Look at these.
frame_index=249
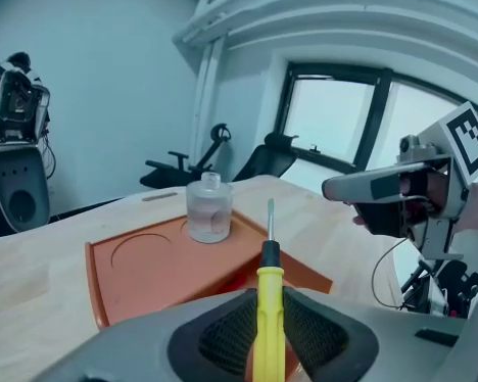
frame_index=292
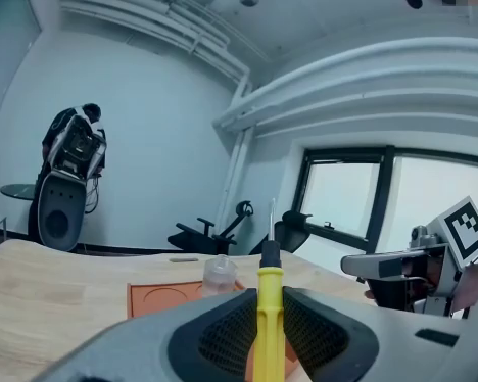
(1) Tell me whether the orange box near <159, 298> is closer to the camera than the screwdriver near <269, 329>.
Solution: no
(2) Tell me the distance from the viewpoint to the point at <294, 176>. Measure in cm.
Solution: 167
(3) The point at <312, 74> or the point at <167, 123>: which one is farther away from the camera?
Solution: point at <167, 123>
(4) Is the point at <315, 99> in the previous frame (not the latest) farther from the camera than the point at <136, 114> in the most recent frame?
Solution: no
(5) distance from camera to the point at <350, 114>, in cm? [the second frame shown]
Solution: 110
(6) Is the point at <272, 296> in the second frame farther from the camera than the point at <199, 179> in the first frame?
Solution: no
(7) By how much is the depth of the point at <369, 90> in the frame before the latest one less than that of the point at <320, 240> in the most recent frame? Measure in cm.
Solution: 44
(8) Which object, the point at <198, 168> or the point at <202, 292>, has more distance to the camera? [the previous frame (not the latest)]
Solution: point at <198, 168>
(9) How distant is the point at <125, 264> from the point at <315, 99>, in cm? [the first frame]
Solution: 170
